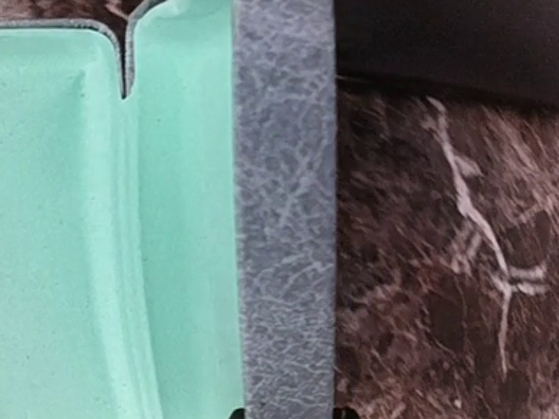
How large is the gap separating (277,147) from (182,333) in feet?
0.26

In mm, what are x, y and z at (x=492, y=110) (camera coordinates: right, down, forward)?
(96, -44, 207)

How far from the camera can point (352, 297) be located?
19.7 cm

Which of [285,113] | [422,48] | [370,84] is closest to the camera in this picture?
[285,113]

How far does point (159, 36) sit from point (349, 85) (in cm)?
10.8

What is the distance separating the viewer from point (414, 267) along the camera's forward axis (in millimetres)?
202

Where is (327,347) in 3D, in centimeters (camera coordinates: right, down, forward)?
(0.7, 2.0, 6.9)

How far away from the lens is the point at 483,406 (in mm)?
212

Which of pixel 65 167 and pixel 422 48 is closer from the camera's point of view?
pixel 65 167

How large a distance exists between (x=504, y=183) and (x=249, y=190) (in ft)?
0.60

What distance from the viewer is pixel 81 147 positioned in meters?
0.12

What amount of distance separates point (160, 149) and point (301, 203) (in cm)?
6.2

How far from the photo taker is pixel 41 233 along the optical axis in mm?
122

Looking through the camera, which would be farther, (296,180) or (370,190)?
(370,190)

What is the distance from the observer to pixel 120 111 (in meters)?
0.12

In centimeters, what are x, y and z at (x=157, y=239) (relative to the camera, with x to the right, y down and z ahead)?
(-3.1, 0.8, 12.3)

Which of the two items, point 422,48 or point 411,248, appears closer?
point 422,48

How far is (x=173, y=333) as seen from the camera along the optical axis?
127mm

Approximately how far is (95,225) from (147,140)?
29 millimetres

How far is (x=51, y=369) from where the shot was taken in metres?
0.13

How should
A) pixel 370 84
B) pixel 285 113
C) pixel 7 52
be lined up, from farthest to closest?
pixel 370 84, pixel 7 52, pixel 285 113

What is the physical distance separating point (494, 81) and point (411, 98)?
0.04 metres

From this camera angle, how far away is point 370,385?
200 mm
